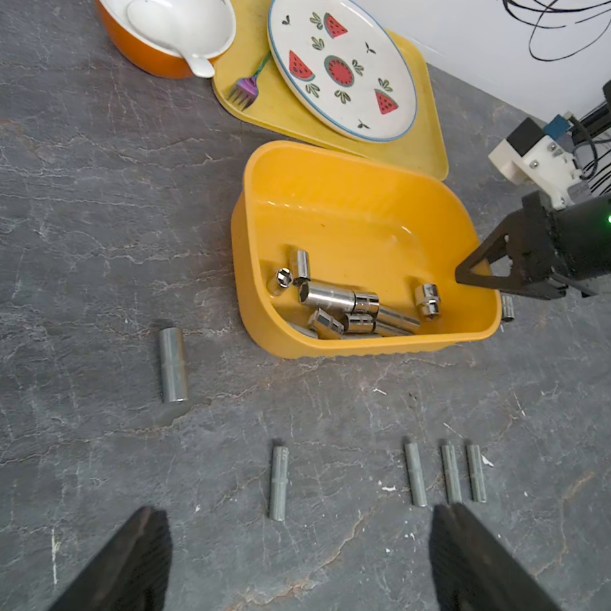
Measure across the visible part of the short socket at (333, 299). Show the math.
Actual size ≈ 5.1 cm
Opposite edges: (298, 290), (354, 305)
Apparent size = √((354 - 298)² + (305 - 290)²) = 58 px
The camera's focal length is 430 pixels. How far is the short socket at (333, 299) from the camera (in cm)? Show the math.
Depth = focal length × actual size / apparent size = 430 × 5.1 / 58 = 37.8 cm
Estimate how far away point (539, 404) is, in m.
0.489
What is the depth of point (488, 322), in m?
0.398
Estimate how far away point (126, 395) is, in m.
0.285
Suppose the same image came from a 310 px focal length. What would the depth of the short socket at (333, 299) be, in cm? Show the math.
Depth = focal length × actual size / apparent size = 310 × 5.1 / 58 = 27.3 cm
